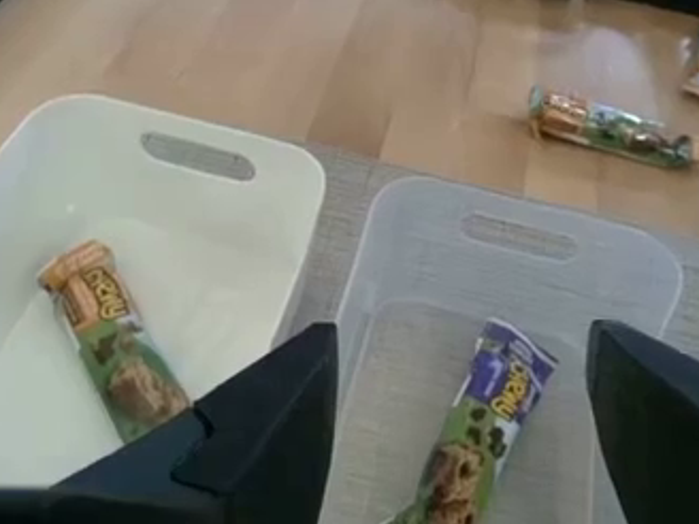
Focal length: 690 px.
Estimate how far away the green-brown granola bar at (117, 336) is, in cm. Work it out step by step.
Real span: about 2.8 cm
Edge pixels: (82, 355), (140, 325)
Span in pixels = sqrt((140 - 82)^2 + (355 - 325)^2) = 65 px
Depth = focal length * real span / span in pixels = 690 * 2.8 / 65 = 29.7 cm
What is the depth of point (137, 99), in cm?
44.2
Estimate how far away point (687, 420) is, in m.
0.07
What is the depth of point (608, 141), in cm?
46.6
